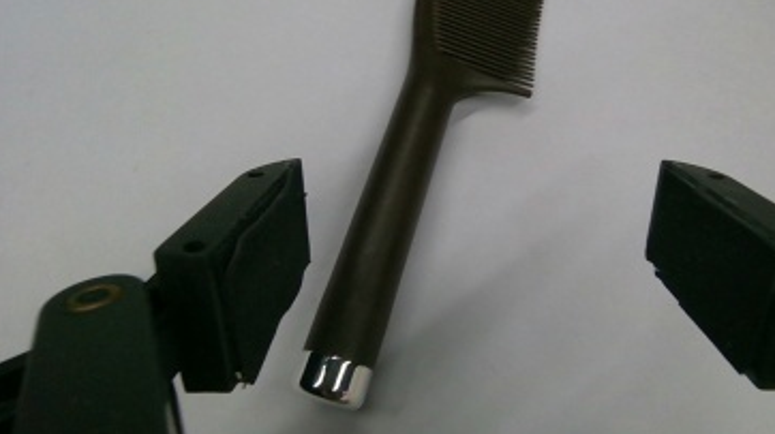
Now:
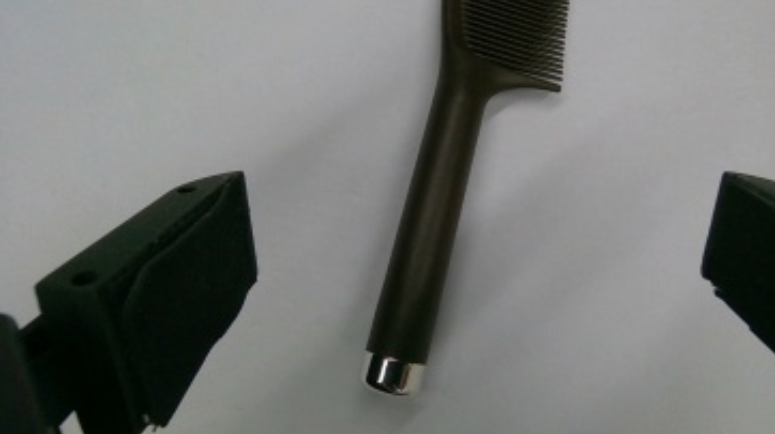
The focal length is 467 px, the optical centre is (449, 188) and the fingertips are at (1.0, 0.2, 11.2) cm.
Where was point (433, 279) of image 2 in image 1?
[388, 271]
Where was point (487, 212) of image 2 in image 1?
[452, 215]
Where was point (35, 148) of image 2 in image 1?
out of view
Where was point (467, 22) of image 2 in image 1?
[440, 24]
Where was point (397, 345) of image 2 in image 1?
[342, 344]
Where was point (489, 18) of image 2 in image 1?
[462, 20]
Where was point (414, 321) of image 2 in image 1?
[363, 316]
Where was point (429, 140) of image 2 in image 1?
[391, 131]
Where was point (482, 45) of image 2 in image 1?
[453, 48]
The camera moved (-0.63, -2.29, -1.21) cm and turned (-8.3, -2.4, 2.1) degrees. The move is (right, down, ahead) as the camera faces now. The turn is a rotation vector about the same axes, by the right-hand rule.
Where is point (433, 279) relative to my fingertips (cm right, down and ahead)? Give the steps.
Match in image 1: (388, 271)
Lens distortion: small
With the camera's turn undone = (388, 271) rotated by (8.3, 2.4, -2.1) degrees = (410, 204)
Disparity in y = 204 - 279 = -75 px
Pixels from centre = 204 - 188 = 16 px
Depth = (focal length * move down - pixels from centre * move ahead) / disparity = (467 * (-2.29) - 16 * (-1.21)) / (-75) = (-1069.43 - (-19.36)) / (-75) = -1050.07 / (-75) = 14.0 cm
Right of the camera = (x - centre x) * depth / focal length = (433 - 449) * 14.0 / 467 = -0.5 cm
Down from the camera = (y - centre y) * depth / focal length = (279 - 188) * 14.0 / 467 = 2.7 cm
Offset = (right, down, depth) - fingertips = (-0.5, 2.7, 14.0) - (1.0, 0.2, 11.2) = (-1.5, 2.5, 2.8) cm
Would closing now pinch that exact spot? no
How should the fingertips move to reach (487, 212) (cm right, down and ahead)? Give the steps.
Match in image 1: (452, 215)
Lens distortion: small
With the camera's turn undone = (452, 215) rotated by (8.3, 2.4, -2.1) degrees = (471, 147)
Disparity in y = 147 - 212 = -65 px
Pixels from centre = 147 - 188 = -41 px
Depth = (focal length * move down - pixels from centre * move ahead) / disparity = (467 * (-2.29) - (-41) * (-1.21)) / (-65) = (-1069.43 - 49.61) / (-65) = -1119.04 / (-65) = 17.2 cm
Right of the camera = (x - centre x) * depth / focal length = (487 - 449) * 17.2 / 467 = 1.4 cm
Down from the camera = (y - centre y) * depth / focal length = (212 - 188) * 17.2 / 467 = 0.9 cm
Offset = (right, down, depth) - fingertips = (1.4, 0.9, 17.2) - (1.0, 0.2, 11.2) = (0.4, 0.7, 6.0) cm
Would closing now pinch that exact spot? no
